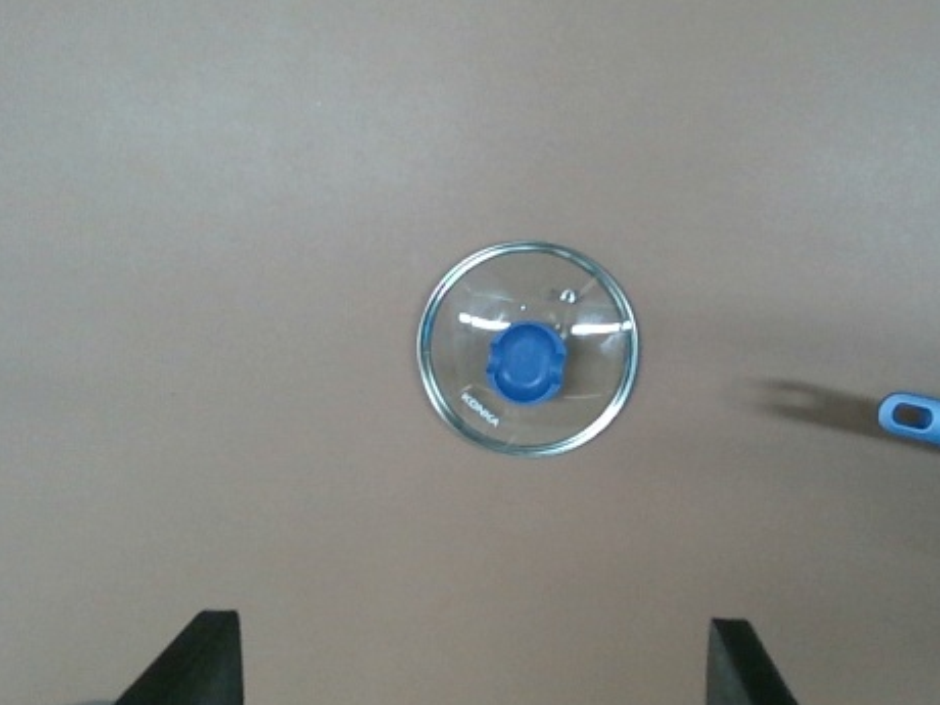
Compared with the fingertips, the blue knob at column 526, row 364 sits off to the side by 1.0 cm to the right.
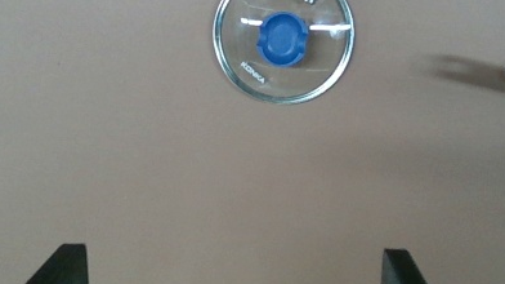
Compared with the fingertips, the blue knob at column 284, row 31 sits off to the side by 2.9 cm to the right.
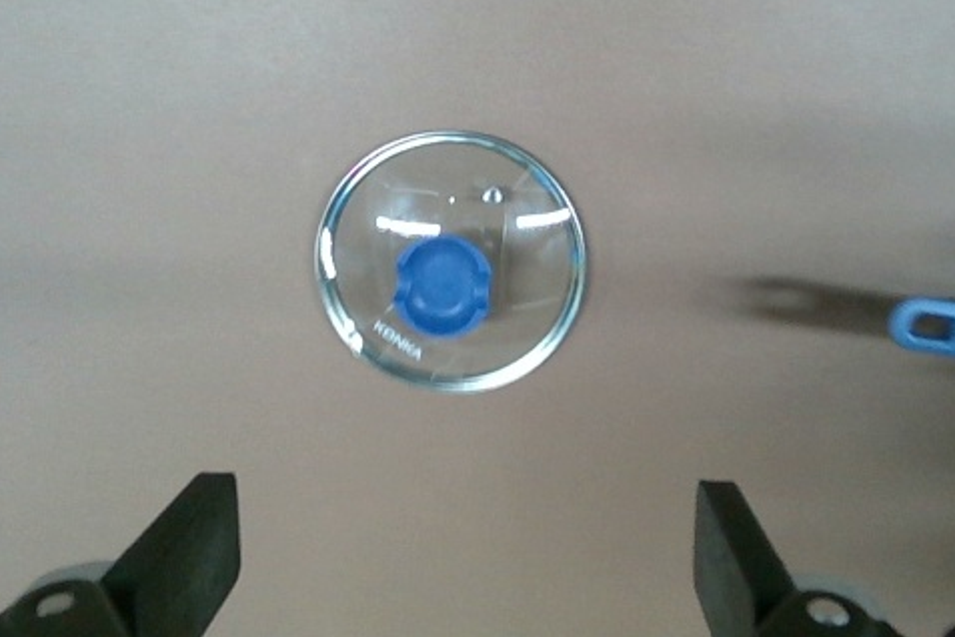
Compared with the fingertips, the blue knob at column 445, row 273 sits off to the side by 3.2 cm to the left.
